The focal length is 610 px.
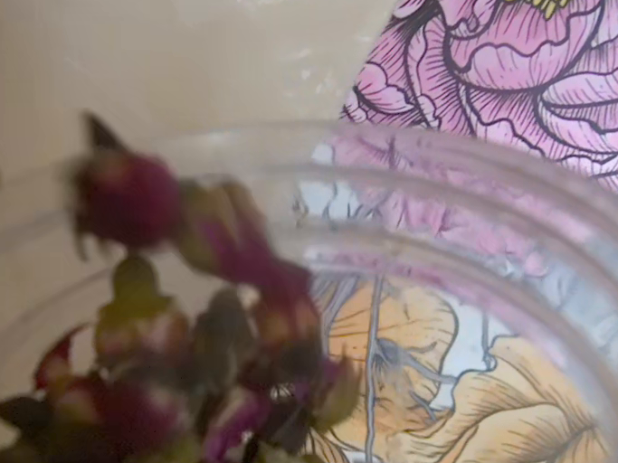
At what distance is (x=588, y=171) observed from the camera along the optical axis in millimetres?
356

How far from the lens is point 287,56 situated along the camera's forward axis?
152 millimetres

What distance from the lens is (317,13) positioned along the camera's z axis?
6.05 inches

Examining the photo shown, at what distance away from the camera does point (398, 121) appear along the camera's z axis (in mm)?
381

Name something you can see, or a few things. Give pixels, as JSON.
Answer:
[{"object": "held jar", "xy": [460, 229]}]

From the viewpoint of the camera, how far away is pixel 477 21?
1.150 feet

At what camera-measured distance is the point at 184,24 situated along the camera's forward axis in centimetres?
14.7

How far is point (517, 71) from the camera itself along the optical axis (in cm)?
35.2
